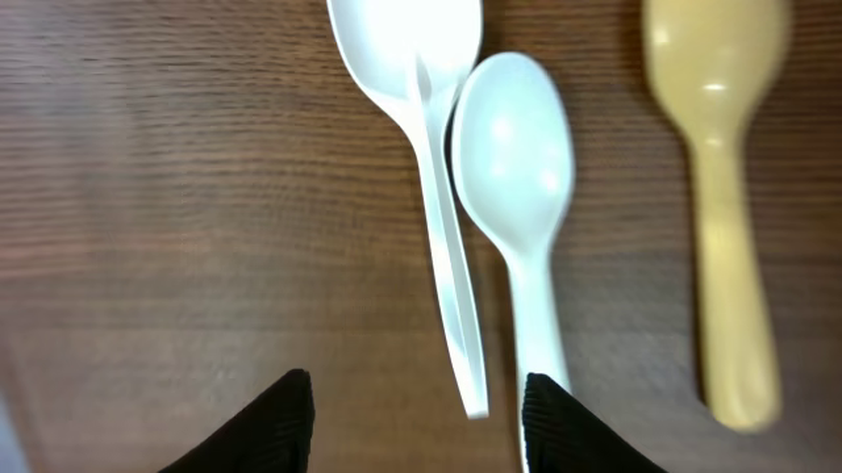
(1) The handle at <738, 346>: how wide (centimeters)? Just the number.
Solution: 1.9
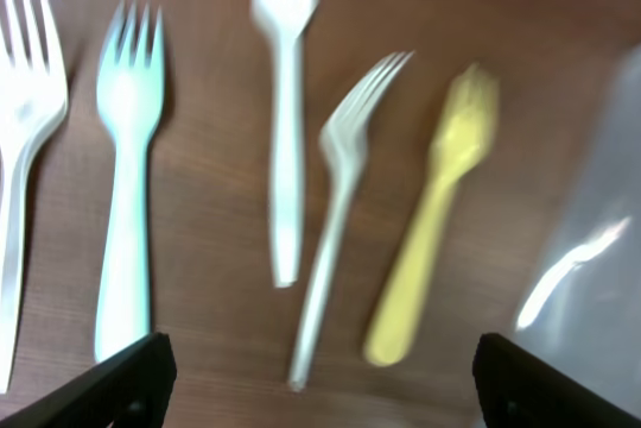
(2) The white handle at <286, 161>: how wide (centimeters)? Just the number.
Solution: 1.5
